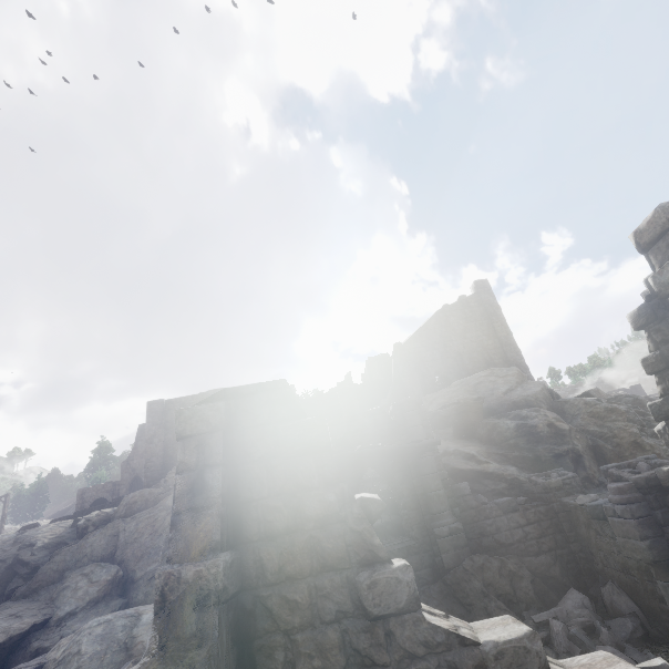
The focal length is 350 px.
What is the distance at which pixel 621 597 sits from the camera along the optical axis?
32.0ft

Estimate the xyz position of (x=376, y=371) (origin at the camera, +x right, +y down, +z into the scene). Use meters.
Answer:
(4.85, 4.54, 40.79)

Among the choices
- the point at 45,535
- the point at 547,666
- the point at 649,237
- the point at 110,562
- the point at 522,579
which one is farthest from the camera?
the point at 45,535

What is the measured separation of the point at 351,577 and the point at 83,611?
1966 cm

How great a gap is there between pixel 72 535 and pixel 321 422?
90.2 feet

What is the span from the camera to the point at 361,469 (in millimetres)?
11594

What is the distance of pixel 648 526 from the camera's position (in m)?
8.16

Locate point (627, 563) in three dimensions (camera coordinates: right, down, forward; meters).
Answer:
(8.47, 6.66, 9.86)

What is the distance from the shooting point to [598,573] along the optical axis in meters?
11.3

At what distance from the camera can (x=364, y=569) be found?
13.6 feet

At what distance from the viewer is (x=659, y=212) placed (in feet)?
19.7

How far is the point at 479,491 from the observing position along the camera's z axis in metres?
15.8

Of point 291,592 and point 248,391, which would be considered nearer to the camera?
point 291,592

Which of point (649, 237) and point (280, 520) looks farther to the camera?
point (649, 237)

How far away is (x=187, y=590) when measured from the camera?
3.67m

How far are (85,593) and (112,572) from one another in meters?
1.24

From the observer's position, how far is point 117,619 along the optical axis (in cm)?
1242

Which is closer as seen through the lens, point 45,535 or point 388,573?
point 388,573

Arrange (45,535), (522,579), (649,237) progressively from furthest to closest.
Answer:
(45,535)
(522,579)
(649,237)

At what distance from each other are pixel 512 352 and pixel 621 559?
848 inches

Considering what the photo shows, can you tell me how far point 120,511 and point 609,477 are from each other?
2567 cm

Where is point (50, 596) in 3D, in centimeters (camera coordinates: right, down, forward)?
(-1452, 1352, 1811)

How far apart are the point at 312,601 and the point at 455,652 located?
1644 millimetres
